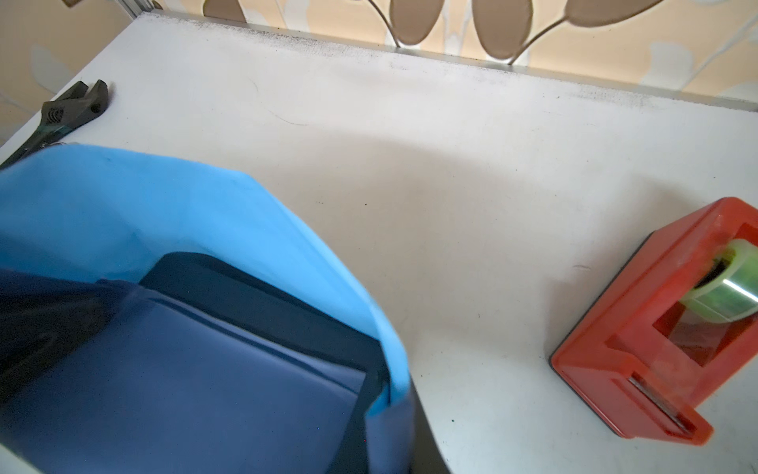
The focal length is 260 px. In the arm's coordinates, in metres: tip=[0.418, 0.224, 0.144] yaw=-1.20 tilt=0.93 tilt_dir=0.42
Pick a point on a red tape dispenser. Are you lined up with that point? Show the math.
Red tape dispenser: at (664, 336)
Going straight down, the gripper lands at: (397, 375)
Gap right in the picture ≈ 0.165 m
Gap up in the picture ≈ 0.019 m
Picture right, in the arm's axes = (cos(yaw), sin(yaw)) = (cos(-1.20), sin(-1.20)) = (0.362, -0.932)
Picture up, in the arm's axes = (-sin(yaw), cos(yaw)) = (0.932, 0.362)
Move = gap right × picture right + gap up × picture up = 0.165 × (0.362, -0.932) + 0.019 × (0.932, 0.362) = (0.077, -0.147) m
Goal = tip + move = (0.418, 0.224) + (0.077, -0.147) = (0.495, 0.077) m
Distance to move = √(0.077² + (-0.147)²) = 0.166 m
Lined up (within 0.02 m)? 0.166 ≥ 0.02, so no
